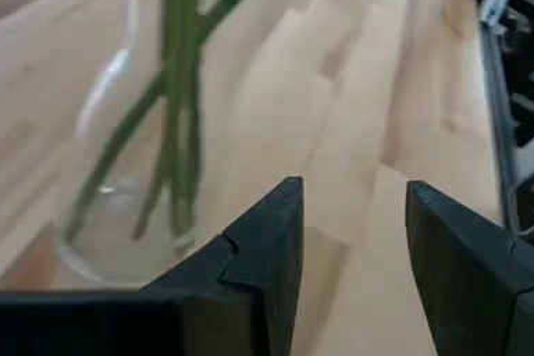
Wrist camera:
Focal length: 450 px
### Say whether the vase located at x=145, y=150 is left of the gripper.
Yes.

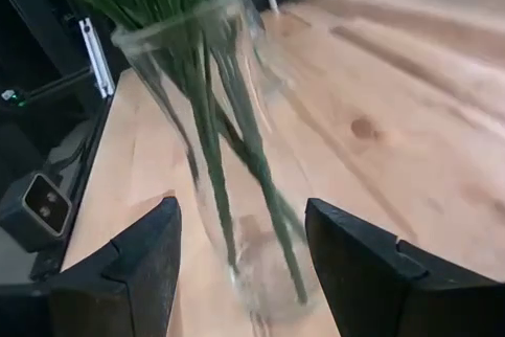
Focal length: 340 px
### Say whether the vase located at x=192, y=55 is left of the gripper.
Yes.

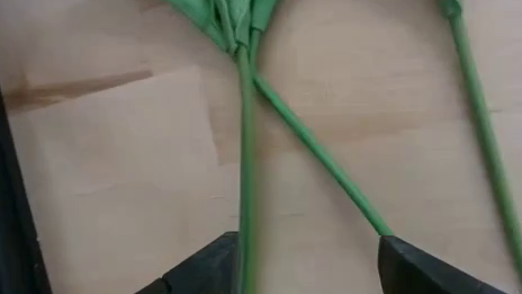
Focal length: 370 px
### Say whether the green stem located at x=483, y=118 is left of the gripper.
No.

